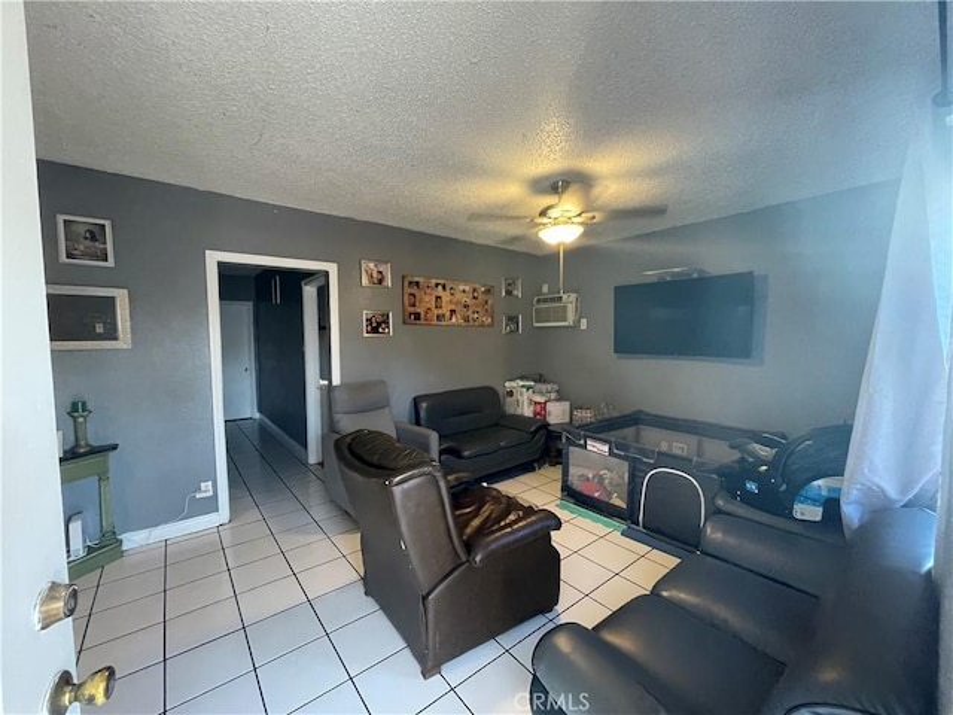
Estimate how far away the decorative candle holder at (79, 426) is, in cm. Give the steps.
Opposite edges: (79, 398), (79, 453)
Actual span: about 34.2 cm
Span in pixels = 453 - 398 = 55 px
Focal length: about 380 px
Distance = focal length * actual span / span in pixels = 380 * 34.2 / 55 = 236.3 cm
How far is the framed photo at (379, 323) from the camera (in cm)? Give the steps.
Opposite edges: (362, 323), (392, 323)
Actual span: about 29.8 cm
Span in pixels = 392 - 362 = 30 px
Distance = focal length * actual span / span in pixels = 380 * 29.8 / 30 = 377.5 cm
